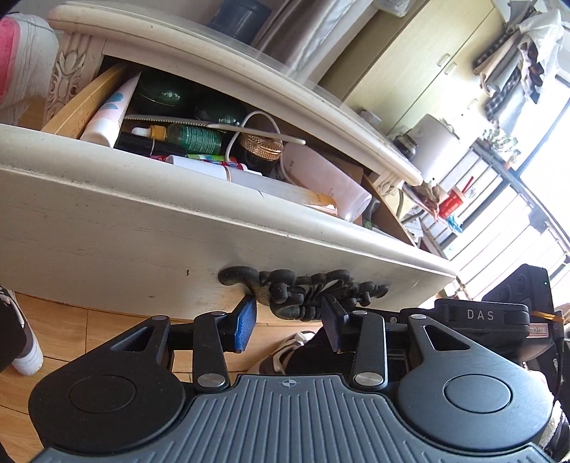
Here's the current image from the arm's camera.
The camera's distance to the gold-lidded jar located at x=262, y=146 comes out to 26.9 cm.
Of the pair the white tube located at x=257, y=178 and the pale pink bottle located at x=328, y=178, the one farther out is the pale pink bottle.
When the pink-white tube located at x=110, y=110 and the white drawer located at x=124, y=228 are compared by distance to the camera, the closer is the white drawer.
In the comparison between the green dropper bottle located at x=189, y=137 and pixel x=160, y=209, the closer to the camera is pixel x=160, y=209.
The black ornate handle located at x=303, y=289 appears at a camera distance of 15.9 cm.
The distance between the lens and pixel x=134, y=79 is 20.7 cm.
